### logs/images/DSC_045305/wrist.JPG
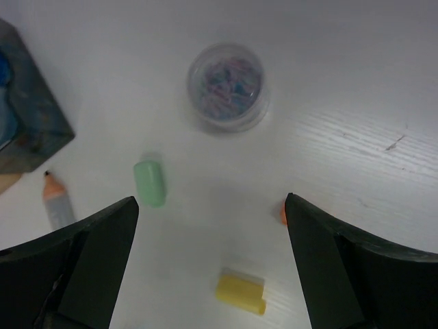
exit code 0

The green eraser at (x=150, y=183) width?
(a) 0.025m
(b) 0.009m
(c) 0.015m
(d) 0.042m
a
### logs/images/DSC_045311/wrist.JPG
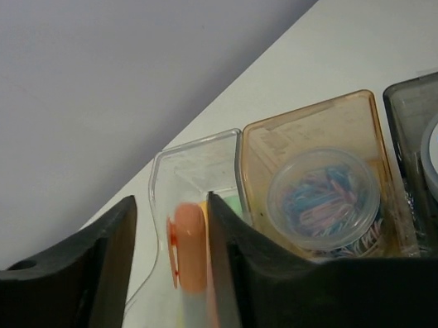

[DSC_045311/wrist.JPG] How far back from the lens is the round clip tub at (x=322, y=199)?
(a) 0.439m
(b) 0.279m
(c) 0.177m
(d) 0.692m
c
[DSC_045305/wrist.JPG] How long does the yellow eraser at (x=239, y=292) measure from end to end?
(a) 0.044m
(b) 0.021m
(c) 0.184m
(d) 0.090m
a
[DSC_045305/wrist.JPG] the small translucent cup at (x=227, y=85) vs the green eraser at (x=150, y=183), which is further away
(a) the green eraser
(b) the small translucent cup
a
